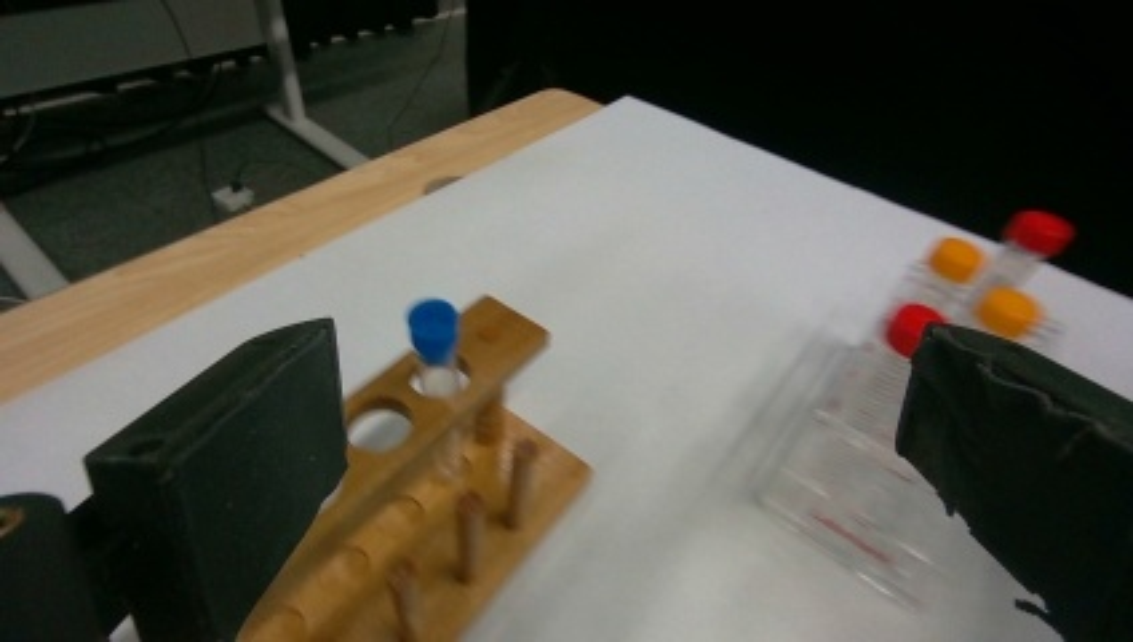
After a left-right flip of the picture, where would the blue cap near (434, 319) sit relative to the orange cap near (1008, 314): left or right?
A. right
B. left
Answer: A. right
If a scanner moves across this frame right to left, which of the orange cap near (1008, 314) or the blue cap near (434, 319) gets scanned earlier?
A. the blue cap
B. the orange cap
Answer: B. the orange cap
